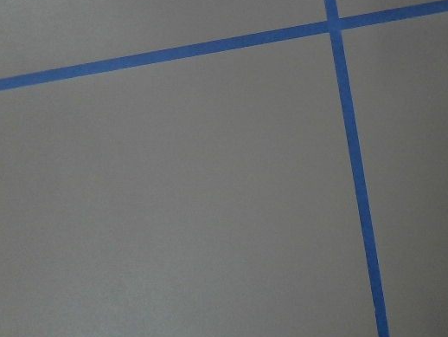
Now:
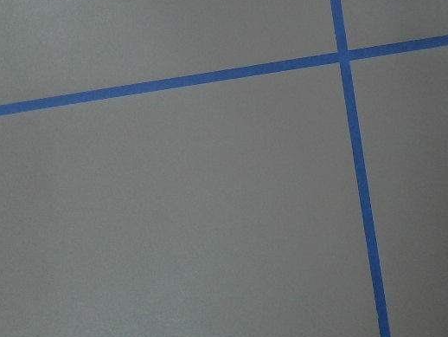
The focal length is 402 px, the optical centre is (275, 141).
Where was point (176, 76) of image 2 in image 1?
[147, 51]
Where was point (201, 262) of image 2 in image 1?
[183, 256]
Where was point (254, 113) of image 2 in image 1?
[236, 91]
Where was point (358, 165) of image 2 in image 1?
[351, 146]
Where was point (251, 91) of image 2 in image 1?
[231, 66]
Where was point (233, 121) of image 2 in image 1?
[213, 101]
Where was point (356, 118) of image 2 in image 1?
[348, 94]
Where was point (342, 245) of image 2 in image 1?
[335, 233]
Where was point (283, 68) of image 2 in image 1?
[266, 40]
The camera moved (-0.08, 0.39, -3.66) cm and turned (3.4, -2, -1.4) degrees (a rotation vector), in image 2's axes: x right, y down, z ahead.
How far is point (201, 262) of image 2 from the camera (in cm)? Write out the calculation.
In image 1: (183, 256)
Lens distortion: small
Corrected for the turn = (183, 256) rotated by (-3.4, 2, 1.4) degrees = (193, 279)
Shift in y = 279 - 262 = 17 px
Pixels from centre = 279 - 141 = 138 px
Depth = (focal length * move down - pixels from centre * move ahead) / shift = (402 * 0.39 - 138 * (-3.66)) / 17 = (156.78 - (-505.08)) / 17 = 661.86 / 17 = 38.9 cm
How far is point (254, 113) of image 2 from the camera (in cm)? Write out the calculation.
In image 1: (236, 91)
Lens distortion: small
Corrected for the turn = (236, 91) rotated by (-3.4, 2, 1.4) degrees = (251, 114)
Shift in x = 251 - 254 = -3 px, too small to triangulate
Estimated depth ≈ 39.5 cm
